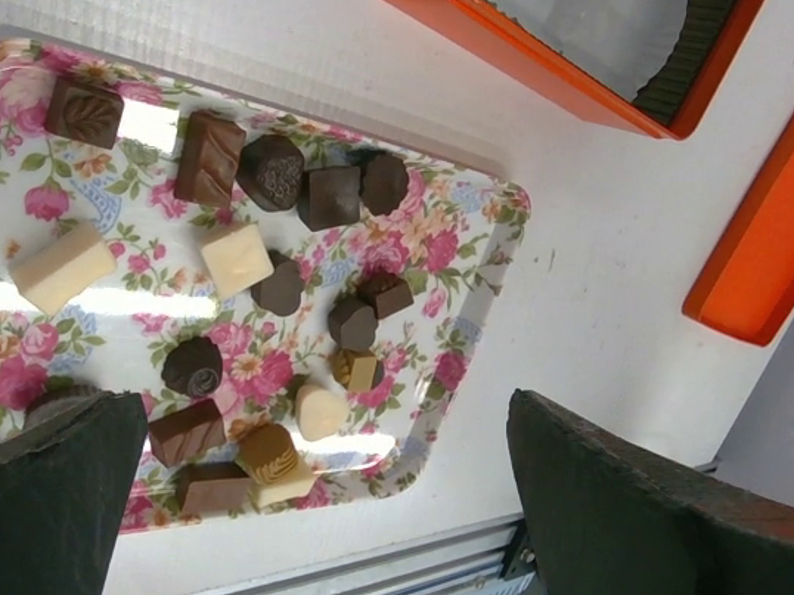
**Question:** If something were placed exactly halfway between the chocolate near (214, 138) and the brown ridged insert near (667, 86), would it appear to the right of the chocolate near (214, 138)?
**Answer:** yes

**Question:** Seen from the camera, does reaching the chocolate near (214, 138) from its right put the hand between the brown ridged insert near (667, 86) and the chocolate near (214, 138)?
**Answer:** yes

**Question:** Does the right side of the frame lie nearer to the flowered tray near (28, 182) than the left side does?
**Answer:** no

